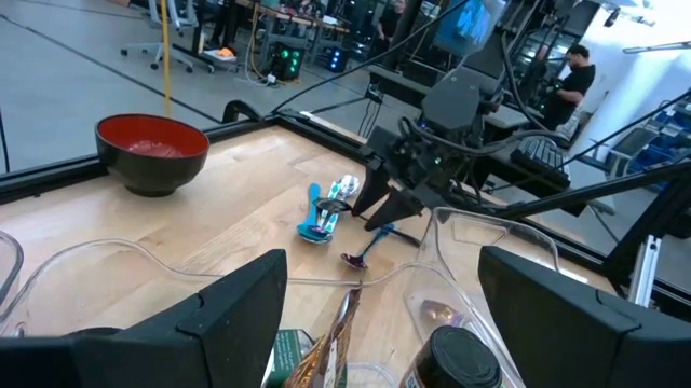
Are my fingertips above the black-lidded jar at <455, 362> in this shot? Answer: yes
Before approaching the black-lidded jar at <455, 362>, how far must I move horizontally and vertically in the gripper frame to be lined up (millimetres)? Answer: right: 49 millimetres, down: 98 millimetres
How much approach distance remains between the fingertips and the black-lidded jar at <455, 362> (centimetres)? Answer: 5.5 centimetres
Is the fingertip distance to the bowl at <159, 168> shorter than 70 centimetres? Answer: yes
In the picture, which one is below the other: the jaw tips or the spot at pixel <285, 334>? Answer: the spot at pixel <285, 334>
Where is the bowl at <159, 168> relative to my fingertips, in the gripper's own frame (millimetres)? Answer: left: 207 millimetres, down: 39 millimetres, forward: 251 millimetres
